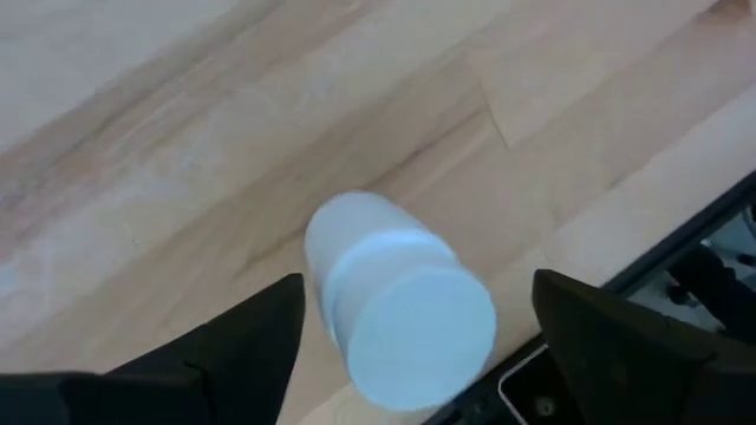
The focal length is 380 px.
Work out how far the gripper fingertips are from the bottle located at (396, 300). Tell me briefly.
The distance separating the bottle located at (396, 300) from the fingertips is 3.0 centimeters.
